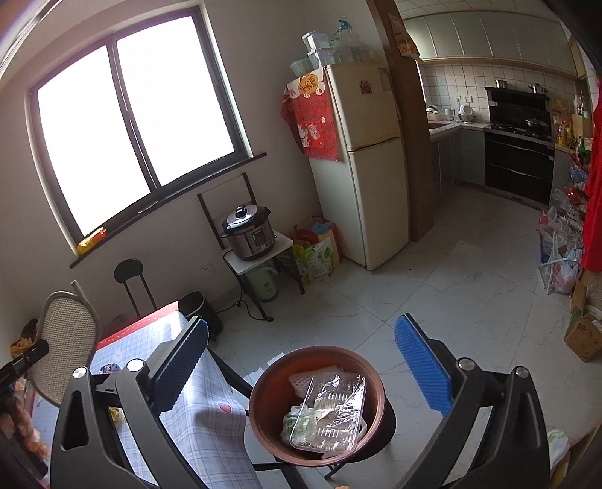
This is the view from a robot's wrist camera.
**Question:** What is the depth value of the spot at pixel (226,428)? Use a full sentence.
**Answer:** The depth of the spot at pixel (226,428) is 330 mm.

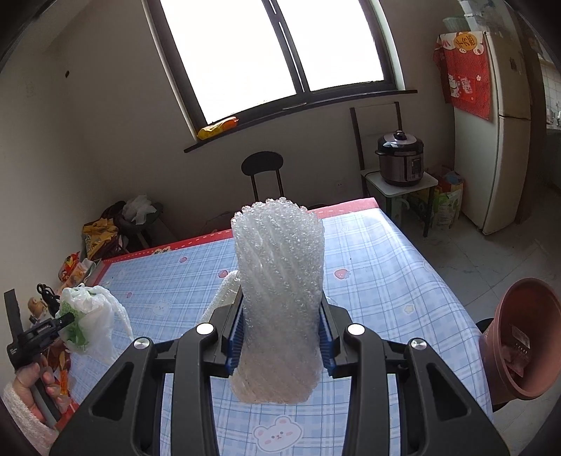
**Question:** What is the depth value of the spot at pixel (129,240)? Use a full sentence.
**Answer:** The depth of the spot at pixel (129,240) is 1123 mm.

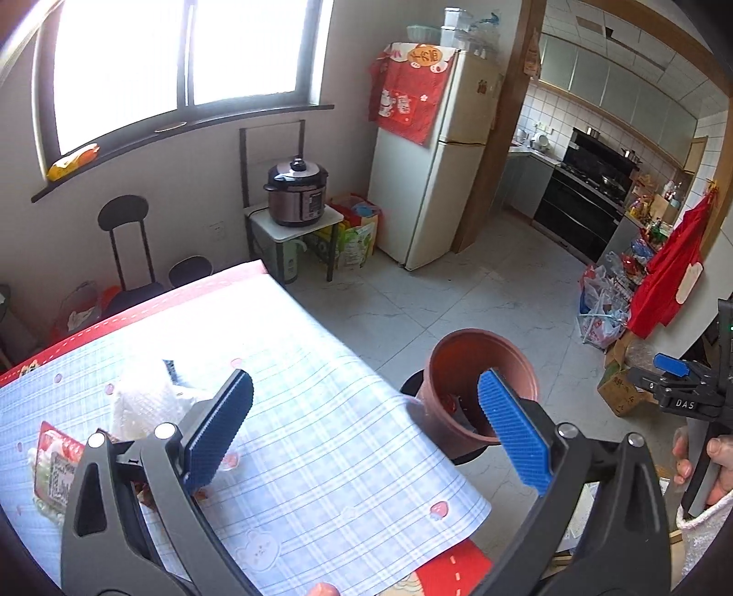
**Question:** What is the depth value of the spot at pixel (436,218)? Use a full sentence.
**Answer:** The depth of the spot at pixel (436,218) is 1619 mm.

